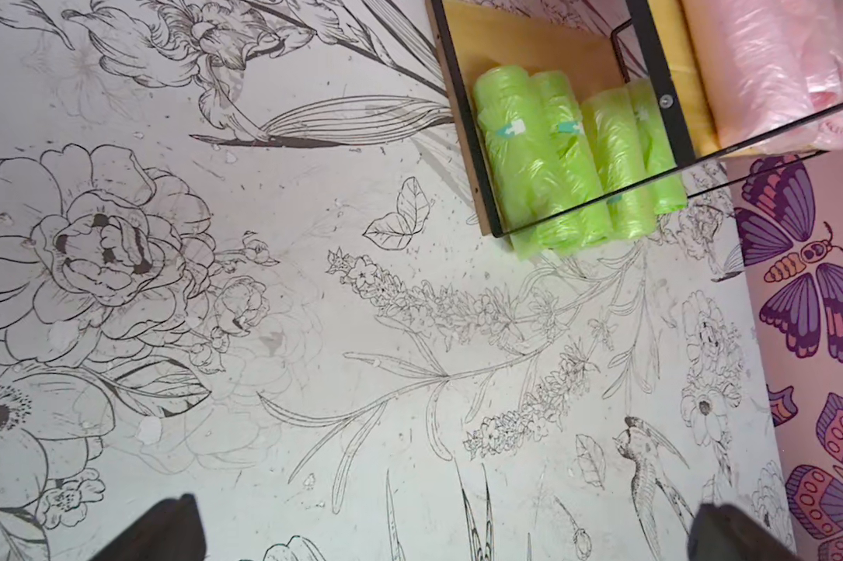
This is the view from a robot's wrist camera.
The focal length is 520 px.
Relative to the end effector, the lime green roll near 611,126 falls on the right.
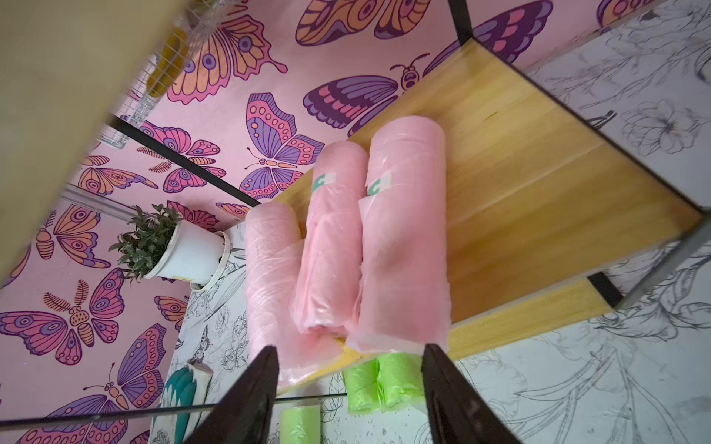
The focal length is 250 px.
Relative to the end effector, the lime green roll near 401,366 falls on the right.
